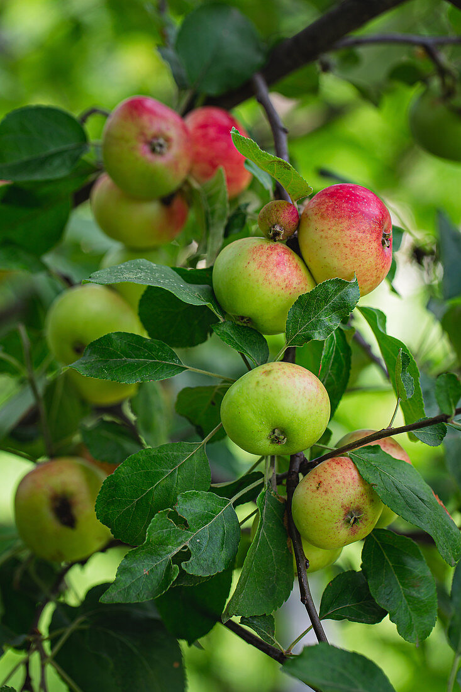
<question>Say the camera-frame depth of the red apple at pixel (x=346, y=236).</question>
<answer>approx. 0.468 m</answer>
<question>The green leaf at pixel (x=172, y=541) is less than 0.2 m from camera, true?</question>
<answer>no</answer>
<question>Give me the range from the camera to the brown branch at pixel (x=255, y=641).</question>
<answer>approx. 0.455 m</answer>
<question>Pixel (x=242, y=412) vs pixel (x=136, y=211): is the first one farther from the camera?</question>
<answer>no</answer>
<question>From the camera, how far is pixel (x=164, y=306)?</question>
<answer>approx. 0.509 m</answer>
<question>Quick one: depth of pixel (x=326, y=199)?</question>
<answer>approx. 0.480 m</answer>
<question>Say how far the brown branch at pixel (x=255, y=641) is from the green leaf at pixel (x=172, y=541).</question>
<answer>approx. 0.081 m</answer>
